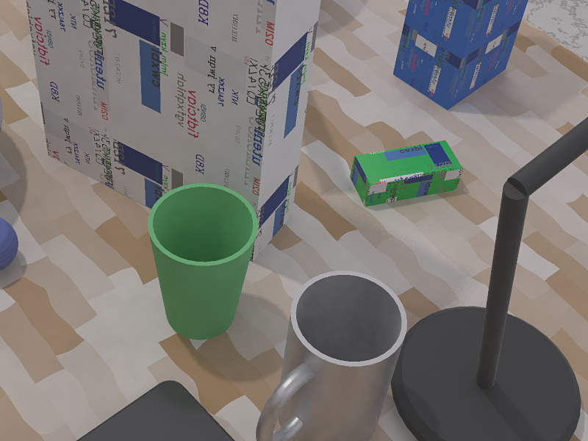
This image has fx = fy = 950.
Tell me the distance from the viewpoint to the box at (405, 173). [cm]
Approximately 71.6 centimetres
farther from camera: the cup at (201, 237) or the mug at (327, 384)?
The cup
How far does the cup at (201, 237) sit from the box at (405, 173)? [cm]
Approximately 17.8 centimetres
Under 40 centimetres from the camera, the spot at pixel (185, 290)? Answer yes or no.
No
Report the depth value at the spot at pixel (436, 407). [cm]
Approximately 59.1 centimetres
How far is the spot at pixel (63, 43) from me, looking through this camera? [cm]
Approximately 63.1 centimetres
